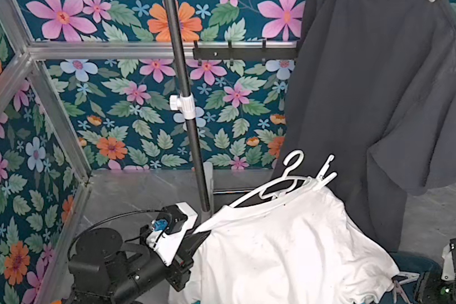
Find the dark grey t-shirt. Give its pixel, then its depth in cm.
(377, 98), 71.0 cm
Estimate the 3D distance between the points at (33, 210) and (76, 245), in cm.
61.6
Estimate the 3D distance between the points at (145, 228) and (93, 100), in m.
0.608
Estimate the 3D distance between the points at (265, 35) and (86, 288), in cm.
69.6
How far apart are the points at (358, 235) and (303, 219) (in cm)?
14.7
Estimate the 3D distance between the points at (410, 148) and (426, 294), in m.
0.276
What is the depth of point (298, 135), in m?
0.927
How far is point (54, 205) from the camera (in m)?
1.121
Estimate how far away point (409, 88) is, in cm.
66.5
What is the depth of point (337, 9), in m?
0.736
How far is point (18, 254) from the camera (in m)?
0.952
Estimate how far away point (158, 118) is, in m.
1.116
